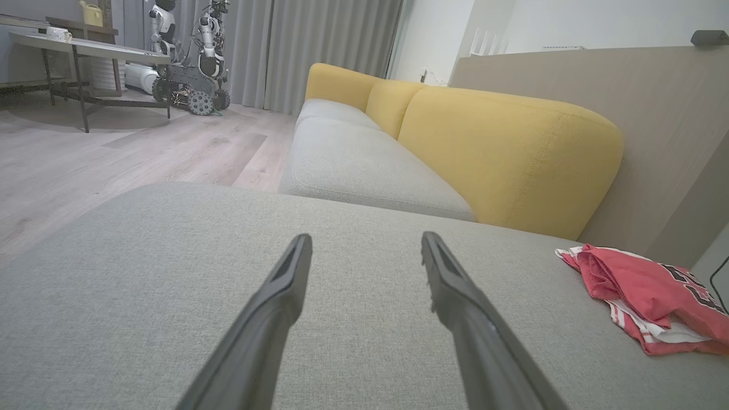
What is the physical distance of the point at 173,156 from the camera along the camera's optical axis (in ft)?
4.837

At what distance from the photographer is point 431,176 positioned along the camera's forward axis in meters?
0.971

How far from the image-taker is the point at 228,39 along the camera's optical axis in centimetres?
307.8

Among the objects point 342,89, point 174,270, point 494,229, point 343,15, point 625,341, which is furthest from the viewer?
point 343,15

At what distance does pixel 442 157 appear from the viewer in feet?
3.769

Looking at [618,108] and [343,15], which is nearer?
[618,108]

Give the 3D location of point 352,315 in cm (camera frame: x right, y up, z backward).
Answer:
(-1.2, -9.9, -28.3)

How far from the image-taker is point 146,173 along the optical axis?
4.060 ft

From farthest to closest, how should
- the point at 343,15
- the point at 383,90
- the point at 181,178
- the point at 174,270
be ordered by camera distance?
the point at 343,15 > the point at 383,90 > the point at 181,178 > the point at 174,270

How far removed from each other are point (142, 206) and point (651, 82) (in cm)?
120.3

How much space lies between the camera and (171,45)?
9.137ft

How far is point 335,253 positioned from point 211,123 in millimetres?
2422

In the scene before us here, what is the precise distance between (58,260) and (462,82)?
194.0 centimetres

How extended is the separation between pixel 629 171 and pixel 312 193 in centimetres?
87.7

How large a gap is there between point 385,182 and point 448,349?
0.556 meters

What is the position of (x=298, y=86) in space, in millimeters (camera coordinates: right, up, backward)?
(-807, 1619, -3418)

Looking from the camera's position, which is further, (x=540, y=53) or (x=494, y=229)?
(x=540, y=53)

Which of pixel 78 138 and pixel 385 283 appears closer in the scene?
pixel 385 283

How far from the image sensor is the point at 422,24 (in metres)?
2.471

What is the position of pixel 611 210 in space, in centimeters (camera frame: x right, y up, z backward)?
(72.0, 2.1, -78.7)

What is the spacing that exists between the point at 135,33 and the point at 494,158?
399.3cm

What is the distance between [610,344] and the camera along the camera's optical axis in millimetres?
334

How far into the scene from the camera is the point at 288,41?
3.192 m
